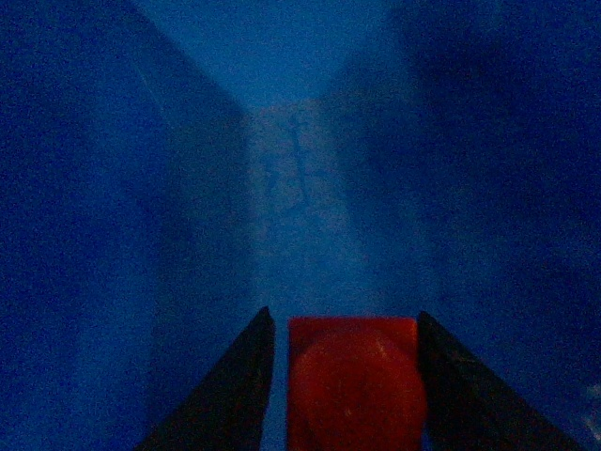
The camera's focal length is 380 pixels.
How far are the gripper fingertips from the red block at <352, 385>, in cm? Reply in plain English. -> The red block at <352, 385> sits 2.7 centimeters from the gripper's fingertips.
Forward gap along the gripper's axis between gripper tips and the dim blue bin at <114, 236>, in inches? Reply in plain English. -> The along-axis distance from the fingertips to the dim blue bin at <114, 236> works out to 5.3 inches.
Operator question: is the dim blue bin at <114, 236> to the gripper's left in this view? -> Yes
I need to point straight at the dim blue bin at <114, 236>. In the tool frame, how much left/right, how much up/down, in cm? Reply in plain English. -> To line the gripper up with the dim blue bin at <114, 236> in its own frame, it should move 13.7 centimeters left and 5.5 centimeters down.
